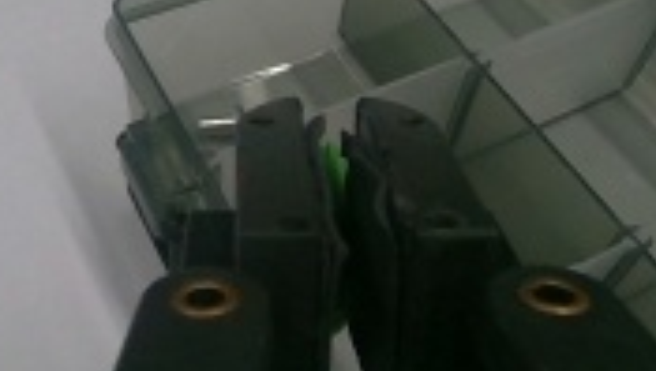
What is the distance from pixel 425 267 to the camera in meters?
0.077

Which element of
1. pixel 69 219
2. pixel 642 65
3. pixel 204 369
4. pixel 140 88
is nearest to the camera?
pixel 204 369

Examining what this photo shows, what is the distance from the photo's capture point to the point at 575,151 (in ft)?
0.715

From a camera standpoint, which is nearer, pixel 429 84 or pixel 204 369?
pixel 204 369

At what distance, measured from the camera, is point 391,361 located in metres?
0.080

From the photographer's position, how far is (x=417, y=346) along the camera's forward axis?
0.079 metres

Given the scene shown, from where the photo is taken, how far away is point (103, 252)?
0.185 metres

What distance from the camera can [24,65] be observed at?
8.37 inches

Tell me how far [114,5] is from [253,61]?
51 millimetres

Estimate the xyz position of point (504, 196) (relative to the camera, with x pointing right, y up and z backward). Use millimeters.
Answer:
(38, -2, -185)

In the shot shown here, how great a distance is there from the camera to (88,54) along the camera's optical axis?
21.7 centimetres

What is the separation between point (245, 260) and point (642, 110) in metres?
0.179

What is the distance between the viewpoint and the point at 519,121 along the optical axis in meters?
0.169

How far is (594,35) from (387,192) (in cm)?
12.7

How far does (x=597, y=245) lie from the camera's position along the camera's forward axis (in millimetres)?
162

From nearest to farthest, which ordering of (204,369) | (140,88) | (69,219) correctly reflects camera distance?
(204,369) < (140,88) < (69,219)

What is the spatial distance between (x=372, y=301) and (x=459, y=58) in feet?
0.336

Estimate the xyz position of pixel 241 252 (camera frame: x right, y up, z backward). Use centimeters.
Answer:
(-0.8, -0.6, -7.6)

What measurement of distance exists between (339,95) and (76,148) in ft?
0.229

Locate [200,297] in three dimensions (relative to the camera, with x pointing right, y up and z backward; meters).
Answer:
(-0.011, -0.010, -0.071)

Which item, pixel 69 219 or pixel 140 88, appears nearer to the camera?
pixel 140 88
